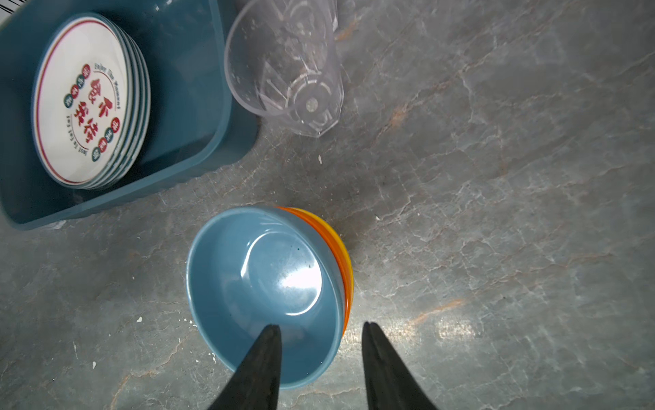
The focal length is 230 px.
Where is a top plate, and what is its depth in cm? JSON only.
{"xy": [80, 86], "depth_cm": 30.8}
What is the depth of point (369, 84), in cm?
22.9
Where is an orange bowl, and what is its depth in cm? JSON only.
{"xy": [331, 236], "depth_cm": 15.8}
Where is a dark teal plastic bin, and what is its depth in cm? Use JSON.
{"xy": [201, 135], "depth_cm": 27.9}
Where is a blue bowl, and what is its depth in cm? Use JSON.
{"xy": [262, 268], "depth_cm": 18.4}
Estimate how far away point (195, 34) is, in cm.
28.0
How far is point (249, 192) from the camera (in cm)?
26.6
